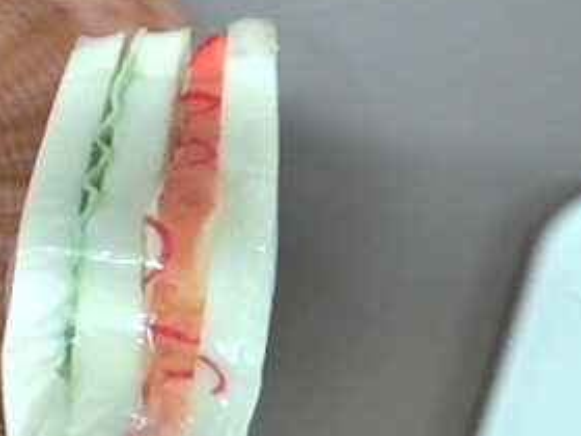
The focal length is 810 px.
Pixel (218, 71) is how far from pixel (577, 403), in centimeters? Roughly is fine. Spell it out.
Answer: twenty-six centimetres
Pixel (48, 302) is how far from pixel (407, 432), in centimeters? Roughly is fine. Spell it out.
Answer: twenty-six centimetres
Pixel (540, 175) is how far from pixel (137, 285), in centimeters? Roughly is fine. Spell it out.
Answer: twenty-four centimetres
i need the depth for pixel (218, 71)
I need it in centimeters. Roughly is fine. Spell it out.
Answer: seventeen centimetres
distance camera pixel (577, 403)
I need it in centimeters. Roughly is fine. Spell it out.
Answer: thirty-six centimetres
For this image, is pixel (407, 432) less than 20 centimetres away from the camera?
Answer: no
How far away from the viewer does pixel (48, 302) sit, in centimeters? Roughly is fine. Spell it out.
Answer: thirteen centimetres
